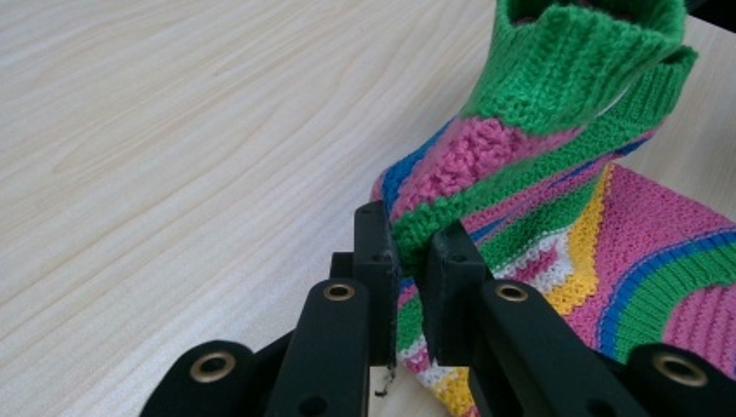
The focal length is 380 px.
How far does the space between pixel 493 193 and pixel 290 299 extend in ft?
0.326

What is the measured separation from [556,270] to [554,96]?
101 millimetres

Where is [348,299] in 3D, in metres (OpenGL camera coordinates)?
(-0.004, -0.017, -0.071)

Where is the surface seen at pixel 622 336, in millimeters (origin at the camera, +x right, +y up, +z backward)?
(99, -50, -146)

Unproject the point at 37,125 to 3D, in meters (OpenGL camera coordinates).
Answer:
(-0.178, 0.045, -0.201)

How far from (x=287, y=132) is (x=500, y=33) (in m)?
0.139

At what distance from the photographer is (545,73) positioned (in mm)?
83

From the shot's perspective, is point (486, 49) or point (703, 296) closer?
point (703, 296)

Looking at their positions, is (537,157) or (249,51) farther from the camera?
(249,51)

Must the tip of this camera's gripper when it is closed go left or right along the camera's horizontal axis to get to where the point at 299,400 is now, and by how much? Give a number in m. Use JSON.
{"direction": "left", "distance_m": 0.018}

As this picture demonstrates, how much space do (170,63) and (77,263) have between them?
134 millimetres

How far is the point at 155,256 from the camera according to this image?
0.166 meters

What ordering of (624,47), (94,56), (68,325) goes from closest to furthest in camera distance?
(624,47), (68,325), (94,56)

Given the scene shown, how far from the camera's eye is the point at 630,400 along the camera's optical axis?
0.047 meters

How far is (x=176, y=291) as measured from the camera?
0.159 meters

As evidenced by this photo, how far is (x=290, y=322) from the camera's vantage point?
15.5 centimetres

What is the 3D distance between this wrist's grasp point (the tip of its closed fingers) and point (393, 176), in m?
0.018

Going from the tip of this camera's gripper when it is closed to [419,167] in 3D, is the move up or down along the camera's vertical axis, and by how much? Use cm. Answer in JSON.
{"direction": "up", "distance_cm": 1.9}

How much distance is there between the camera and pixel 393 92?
231mm

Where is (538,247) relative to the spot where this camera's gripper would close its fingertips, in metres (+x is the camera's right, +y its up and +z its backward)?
(0.064, -0.009, -0.049)

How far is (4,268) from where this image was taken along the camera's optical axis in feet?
0.523

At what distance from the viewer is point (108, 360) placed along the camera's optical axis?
0.469 feet

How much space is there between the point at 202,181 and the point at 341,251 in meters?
0.080

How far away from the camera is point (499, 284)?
7.4cm

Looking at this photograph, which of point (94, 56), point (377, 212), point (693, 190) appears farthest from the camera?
point (94, 56)

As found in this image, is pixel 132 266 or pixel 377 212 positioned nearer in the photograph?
pixel 377 212

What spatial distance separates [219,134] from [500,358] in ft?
0.620
